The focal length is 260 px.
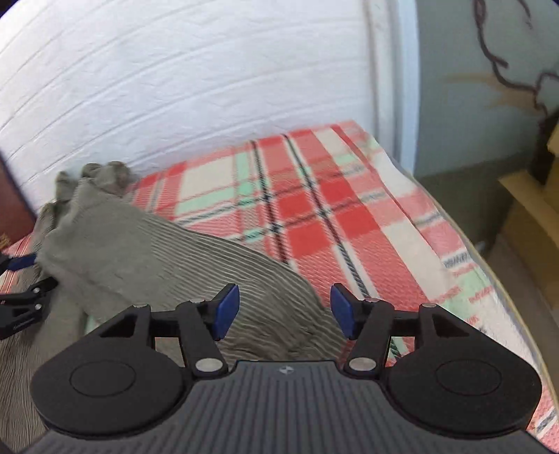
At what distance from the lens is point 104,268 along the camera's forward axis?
237 mm

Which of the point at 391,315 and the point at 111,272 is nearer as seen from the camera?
the point at 391,315

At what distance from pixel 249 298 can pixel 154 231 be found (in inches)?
5.59

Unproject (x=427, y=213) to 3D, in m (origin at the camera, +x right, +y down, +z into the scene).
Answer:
(0.132, -0.012, 0.206)

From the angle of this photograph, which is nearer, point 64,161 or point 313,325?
point 313,325

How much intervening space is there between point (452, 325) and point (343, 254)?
0.428 ft

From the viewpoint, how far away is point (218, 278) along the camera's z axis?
0.21 meters

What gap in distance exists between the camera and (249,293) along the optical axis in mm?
193

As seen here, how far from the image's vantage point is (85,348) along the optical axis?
52 millimetres

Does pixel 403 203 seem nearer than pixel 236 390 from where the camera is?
No

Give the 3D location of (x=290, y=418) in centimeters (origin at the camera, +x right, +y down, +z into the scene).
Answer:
(0.2, 3.7, 4.0)

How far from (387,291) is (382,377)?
128 millimetres

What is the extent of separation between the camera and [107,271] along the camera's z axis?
23.4 centimetres

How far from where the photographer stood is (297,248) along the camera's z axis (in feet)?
0.71

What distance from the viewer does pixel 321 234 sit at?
220 millimetres

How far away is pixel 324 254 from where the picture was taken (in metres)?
0.20

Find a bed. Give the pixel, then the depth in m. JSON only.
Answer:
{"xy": [412, 223], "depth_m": 0.203}

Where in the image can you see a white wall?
(174, 87)

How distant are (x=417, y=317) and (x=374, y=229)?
0.14 m
